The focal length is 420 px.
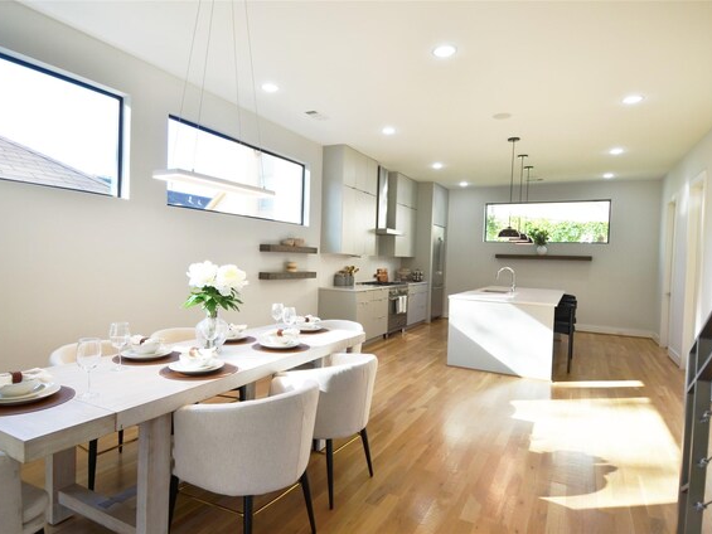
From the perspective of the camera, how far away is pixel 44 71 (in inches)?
117

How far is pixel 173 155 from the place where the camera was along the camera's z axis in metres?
3.90

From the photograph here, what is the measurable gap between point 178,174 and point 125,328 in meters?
0.94

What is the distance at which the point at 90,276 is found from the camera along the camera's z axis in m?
3.16

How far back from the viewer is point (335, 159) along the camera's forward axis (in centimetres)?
605

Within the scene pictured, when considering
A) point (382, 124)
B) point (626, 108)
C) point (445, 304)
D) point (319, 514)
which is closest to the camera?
point (319, 514)

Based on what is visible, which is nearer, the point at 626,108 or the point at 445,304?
the point at 626,108

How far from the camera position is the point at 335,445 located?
2999mm

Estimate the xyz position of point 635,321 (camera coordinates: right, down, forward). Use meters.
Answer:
(5.24, 1.03, 7.97)

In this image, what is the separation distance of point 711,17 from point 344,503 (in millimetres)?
3703

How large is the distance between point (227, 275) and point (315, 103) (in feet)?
9.46

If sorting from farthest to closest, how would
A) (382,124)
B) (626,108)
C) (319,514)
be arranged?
1. (382,124)
2. (626,108)
3. (319,514)

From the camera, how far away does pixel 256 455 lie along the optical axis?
1.68 metres

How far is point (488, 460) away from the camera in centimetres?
286

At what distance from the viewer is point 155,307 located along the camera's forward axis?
12.1 ft

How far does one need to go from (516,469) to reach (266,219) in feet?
12.0

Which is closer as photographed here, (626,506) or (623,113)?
(626,506)

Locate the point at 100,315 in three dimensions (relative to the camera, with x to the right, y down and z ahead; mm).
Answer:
(-2021, 383, 3252)

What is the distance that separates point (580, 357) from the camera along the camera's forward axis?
20.1 feet

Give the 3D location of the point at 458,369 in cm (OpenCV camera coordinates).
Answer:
(125, 126, 518)

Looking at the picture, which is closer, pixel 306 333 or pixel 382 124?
pixel 306 333

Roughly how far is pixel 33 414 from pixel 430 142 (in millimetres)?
5344

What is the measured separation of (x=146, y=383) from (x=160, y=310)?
84.3 inches
